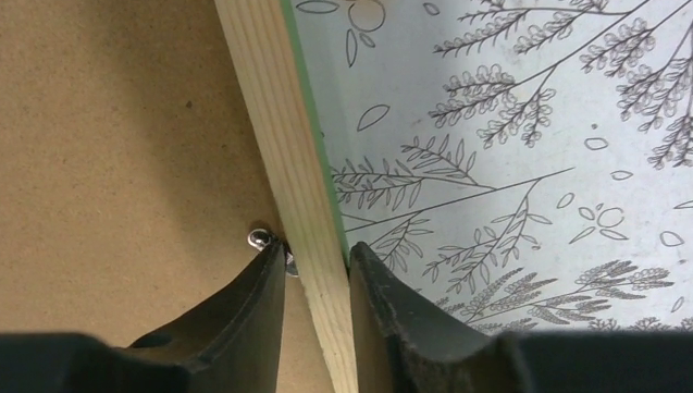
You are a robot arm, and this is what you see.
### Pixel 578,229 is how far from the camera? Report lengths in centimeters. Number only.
16.3

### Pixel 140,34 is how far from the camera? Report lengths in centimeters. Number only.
12.3

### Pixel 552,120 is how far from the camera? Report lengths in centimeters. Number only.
14.4

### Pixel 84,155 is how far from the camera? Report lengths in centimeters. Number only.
13.9

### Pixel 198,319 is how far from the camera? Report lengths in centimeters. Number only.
8.3

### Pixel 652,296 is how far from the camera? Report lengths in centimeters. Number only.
17.8

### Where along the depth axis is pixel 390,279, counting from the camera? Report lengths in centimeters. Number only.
10.8

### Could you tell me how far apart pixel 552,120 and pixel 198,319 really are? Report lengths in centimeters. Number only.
11.6

